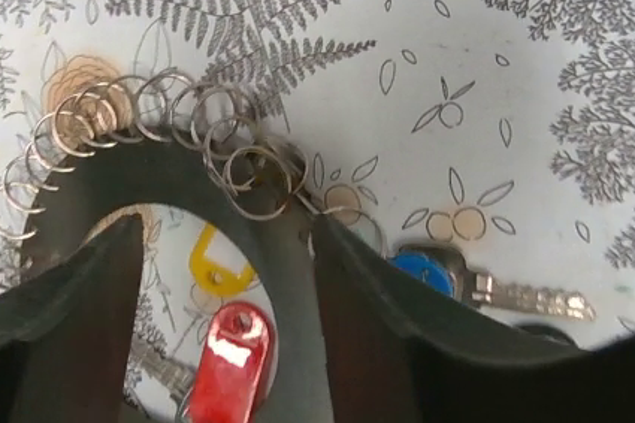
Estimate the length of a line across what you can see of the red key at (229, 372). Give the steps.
Physical size ≈ 2.4 cm
Endpoints: (200, 364), (266, 383)
Apparent size = sqrt((266 - 200)^2 + (383 - 364)^2) = 69 px
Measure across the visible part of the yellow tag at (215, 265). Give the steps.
Physical size ≈ 2.2 cm
Endpoints: (196, 245), (240, 292)
Apparent size = sqrt((240 - 196)^2 + (292 - 245)^2) = 64 px
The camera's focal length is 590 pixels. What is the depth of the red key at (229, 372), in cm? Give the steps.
Depth = focal length * physical size / apparent size = 590 * 2.4 / 69 = 20.5 cm
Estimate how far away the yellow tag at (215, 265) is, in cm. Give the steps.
Depth = focal length * physical size / apparent size = 590 * 2.2 / 64 = 20.3 cm
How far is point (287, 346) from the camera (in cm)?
19.3
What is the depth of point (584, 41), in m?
0.149
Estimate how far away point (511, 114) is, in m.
0.158
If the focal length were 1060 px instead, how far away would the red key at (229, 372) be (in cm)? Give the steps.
Depth = focal length * physical size / apparent size = 1060 * 2.4 / 69 = 36.9 cm
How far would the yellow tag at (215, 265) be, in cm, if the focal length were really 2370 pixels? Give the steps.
Depth = focal length * physical size / apparent size = 2370 * 2.2 / 64 = 81.5 cm
